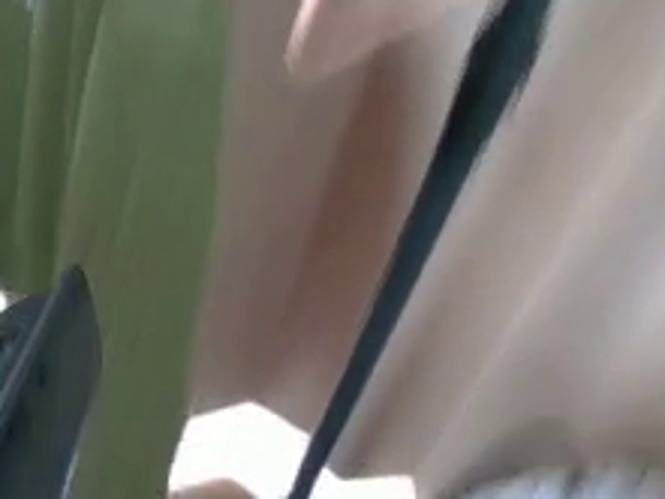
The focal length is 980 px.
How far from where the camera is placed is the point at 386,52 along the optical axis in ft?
2.410

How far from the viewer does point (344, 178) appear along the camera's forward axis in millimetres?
835

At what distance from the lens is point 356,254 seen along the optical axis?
897mm

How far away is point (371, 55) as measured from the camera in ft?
2.425

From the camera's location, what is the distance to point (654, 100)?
73.1cm

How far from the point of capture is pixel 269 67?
30.09 inches

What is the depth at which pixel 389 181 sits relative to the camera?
821 mm
